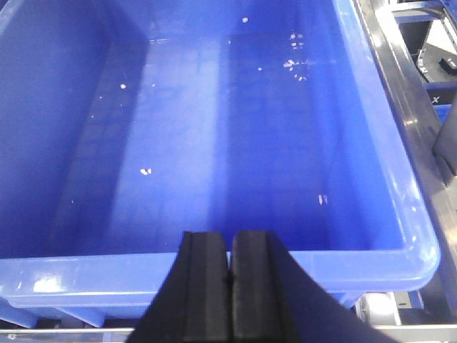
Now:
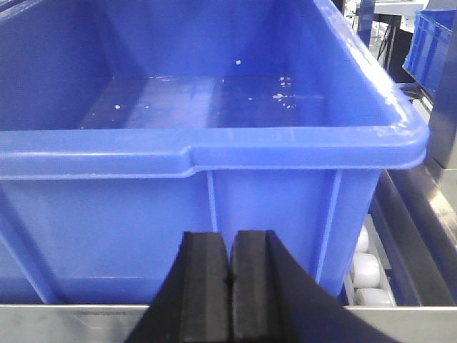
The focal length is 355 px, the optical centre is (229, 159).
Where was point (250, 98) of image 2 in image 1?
[259, 69]
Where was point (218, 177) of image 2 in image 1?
hidden
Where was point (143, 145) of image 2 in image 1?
hidden
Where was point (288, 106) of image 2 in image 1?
[300, 78]
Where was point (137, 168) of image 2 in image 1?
hidden
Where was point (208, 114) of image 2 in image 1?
[217, 93]
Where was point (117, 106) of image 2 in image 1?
[123, 86]
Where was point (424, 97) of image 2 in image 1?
[446, 18]
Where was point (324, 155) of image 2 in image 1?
[341, 285]
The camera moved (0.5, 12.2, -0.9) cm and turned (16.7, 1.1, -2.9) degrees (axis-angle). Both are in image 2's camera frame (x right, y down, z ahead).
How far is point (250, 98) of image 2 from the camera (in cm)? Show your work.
In image 1: (259, 69)
Lens distortion: small
Corrected for the turn = (259, 69) rotated by (-16.7, -1.1, 2.9) degrees = (253, 176)
Parallax in y = 176 - 98 = 78 px
Pixels from centre = 176 - 159 = 17 px
Depth = (focal length * move down - pixels from centre * move ahead) / parallax = (355 * 12.2 - 17 * (-0.9)) / 78 = (4331 - (-15.3)) / 78 = 4346.3 / 78 = 55.7 cm
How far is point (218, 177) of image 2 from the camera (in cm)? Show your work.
In image 1: hidden, so can't triangulate
Estimated depth ≈ 19.6 cm
